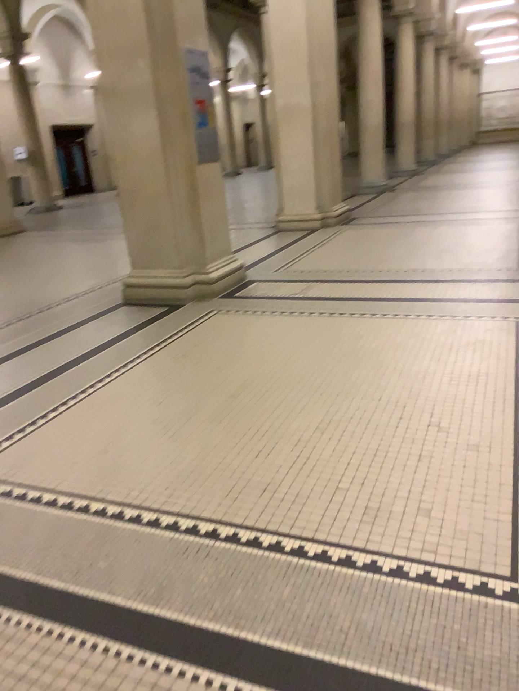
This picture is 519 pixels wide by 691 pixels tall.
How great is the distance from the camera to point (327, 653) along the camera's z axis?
149cm

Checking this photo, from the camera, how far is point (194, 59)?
4848 millimetres

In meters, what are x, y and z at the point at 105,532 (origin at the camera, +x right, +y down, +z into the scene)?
(-0.56, 0.71, 2.08)

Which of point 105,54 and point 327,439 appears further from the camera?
point 105,54

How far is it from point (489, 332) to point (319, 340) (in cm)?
109

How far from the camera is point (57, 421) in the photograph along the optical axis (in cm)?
304

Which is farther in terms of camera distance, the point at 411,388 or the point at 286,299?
the point at 286,299

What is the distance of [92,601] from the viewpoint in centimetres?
176

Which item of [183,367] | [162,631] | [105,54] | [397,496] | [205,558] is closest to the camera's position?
[162,631]

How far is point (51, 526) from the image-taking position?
2.14 meters

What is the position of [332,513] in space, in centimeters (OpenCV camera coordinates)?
(27, 63, 205)

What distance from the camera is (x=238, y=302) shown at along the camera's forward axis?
4914 mm

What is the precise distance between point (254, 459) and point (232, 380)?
91 cm

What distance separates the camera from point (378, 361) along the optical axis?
3369 mm

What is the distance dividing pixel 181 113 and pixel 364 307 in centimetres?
224

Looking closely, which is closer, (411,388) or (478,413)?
(478,413)

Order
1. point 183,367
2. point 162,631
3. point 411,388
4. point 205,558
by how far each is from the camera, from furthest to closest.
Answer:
1. point 183,367
2. point 411,388
3. point 205,558
4. point 162,631

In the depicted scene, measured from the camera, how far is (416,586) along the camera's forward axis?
1.68 metres

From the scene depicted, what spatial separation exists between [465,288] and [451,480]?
9.10 ft

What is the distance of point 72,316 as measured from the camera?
4965 mm

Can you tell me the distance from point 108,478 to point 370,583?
3.99ft

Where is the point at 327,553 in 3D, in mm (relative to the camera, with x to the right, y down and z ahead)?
(223, 700, 1853)

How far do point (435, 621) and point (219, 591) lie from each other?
24.8 inches
